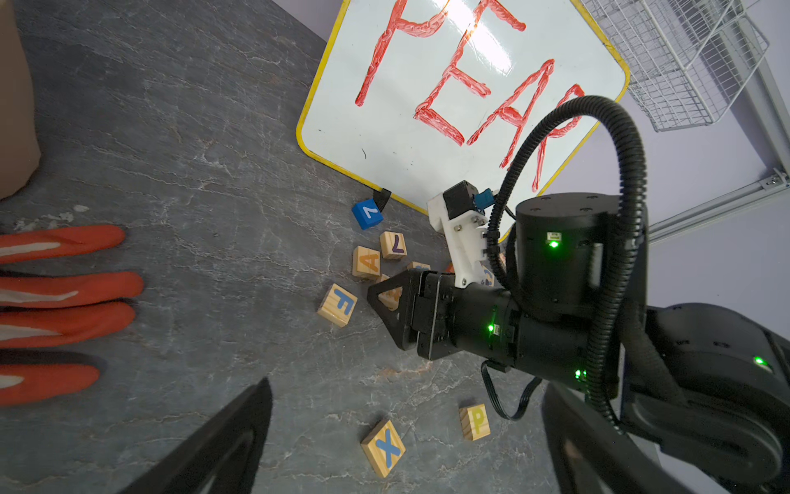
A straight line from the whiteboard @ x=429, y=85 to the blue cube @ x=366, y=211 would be 0.158m long.
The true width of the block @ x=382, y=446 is 0.033m.
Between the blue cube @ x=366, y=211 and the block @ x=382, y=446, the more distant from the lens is the blue cube.
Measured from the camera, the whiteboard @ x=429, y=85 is 0.322m away.
